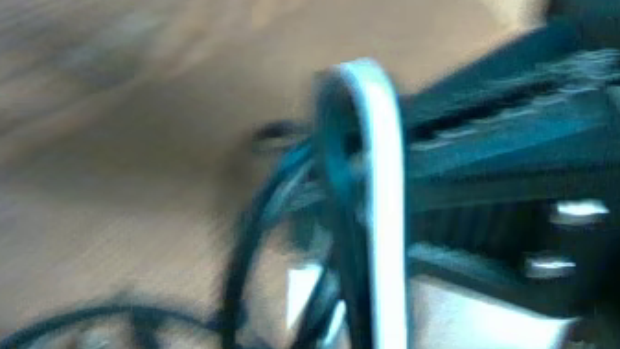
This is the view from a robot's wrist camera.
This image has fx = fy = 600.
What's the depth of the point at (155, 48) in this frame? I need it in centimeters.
44.0 centimeters

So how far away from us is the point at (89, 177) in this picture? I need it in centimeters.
36.2 centimeters

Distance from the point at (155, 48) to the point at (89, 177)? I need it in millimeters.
121 millimeters

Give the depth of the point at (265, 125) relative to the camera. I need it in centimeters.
45.7 centimeters

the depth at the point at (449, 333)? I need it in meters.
0.448 meters

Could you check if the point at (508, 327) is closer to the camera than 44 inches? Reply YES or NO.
YES

